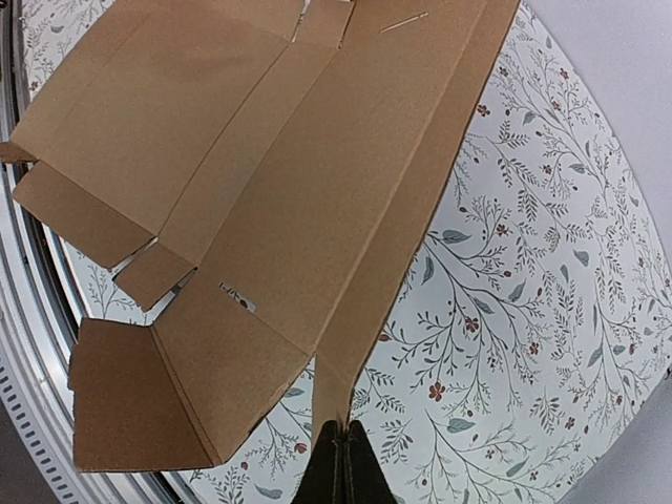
**Estimate, in the real 3D scene, the distance from pixel (273, 19) to pixel (272, 99). Give it in inches. Round it. Format: JSON**
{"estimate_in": 4}

**Tell me if pixel (218, 297) is beyond 5 inches from the camera. Format: JSON**
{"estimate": true}

**Pixel (402, 399) is less than 6.1 inches from camera, true? Format: JSON**
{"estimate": false}

**Measure pixel (402, 399) to pixel (175, 324), straight line. Give it in inches. Round it. Format: JSON**
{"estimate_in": 9}

**which of pixel (273, 19) and pixel (175, 324) does the camera see from farther away
Format: JSON**
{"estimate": "pixel (273, 19)"}

**Please tell me whether pixel (545, 150) or pixel (272, 99) is farther from the camera. Format: JSON**
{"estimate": "pixel (545, 150)"}

**Estimate, in the real 3D scene, the distance from pixel (218, 297) to pixel (627, 83). Give it in inches. Round it. Format: JSON**
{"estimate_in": 23}

